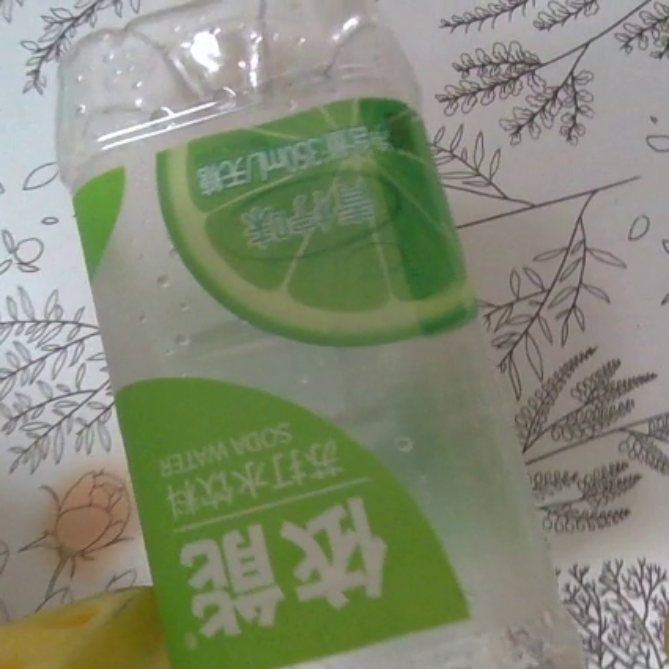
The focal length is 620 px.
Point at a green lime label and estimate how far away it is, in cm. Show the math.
Location: (291, 554)
Endpoints: (267, 393), (324, 656)
Size in the image = √((324 - 267)² + (656 - 393)²) = 269 px
Physical size ≈ 3.3 cm
Distance = focal length · physical size / size in the image = 620 · 3.3 / 269 = 7.6 cm
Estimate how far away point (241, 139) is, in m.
0.085
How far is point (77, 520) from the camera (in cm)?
13.7
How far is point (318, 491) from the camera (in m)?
0.077
